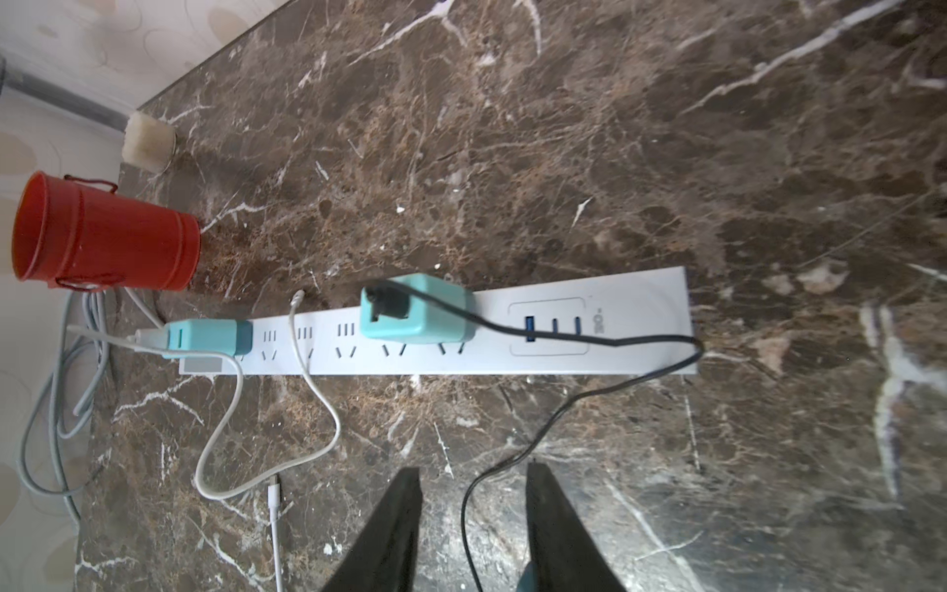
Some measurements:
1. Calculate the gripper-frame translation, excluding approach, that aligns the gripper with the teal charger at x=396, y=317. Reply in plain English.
Needs 3.3 cm left and 1.7 cm up to point at the teal charger at x=396, y=317.
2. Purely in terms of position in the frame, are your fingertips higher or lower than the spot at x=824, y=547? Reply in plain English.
The fingertips are higher in the frame.
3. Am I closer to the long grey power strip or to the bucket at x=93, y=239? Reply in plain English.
the long grey power strip
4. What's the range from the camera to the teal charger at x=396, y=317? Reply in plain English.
14.0 cm or so.
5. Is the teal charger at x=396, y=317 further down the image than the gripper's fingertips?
No.
